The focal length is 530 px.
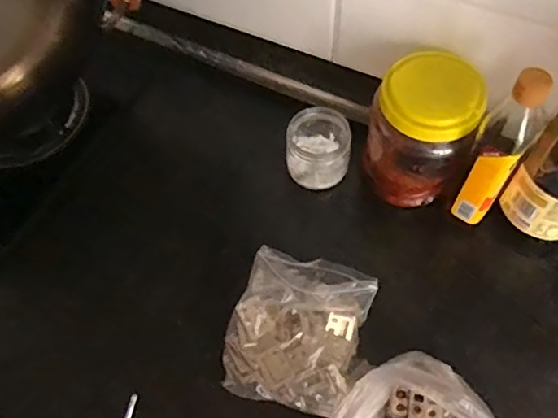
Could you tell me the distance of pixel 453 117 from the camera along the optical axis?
0.587 metres

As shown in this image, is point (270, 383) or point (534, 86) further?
point (270, 383)

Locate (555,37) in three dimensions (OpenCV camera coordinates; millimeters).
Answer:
(294, -183, 565)

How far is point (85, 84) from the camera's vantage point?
78.1 cm

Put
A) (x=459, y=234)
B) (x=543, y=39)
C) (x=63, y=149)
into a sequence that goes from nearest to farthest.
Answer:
(x=543, y=39), (x=459, y=234), (x=63, y=149)

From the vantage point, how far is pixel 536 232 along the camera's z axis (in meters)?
0.647

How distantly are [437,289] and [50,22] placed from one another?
58.8 centimetres

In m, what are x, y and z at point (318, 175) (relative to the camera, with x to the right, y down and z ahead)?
(0.054, -0.046, 0.721)

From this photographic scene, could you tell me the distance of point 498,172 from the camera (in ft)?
1.910

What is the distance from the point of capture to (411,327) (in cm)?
64.9

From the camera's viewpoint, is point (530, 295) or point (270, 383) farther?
point (530, 295)

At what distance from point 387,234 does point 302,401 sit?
0.260 meters

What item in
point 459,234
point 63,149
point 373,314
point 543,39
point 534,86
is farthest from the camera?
point 63,149

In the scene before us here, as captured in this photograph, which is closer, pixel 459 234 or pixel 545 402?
pixel 545 402

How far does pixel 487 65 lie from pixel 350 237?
0.895ft

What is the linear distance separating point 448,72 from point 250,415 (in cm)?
45.6

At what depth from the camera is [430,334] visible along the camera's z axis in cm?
64.4

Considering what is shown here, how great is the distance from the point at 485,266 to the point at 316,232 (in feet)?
0.737

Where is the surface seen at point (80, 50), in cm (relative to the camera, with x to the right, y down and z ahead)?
(-27.9, -22.3, 74.7)

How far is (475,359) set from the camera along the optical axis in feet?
2.049

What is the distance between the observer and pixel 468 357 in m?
0.625

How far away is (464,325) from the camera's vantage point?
0.650m

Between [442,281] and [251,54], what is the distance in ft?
1.523
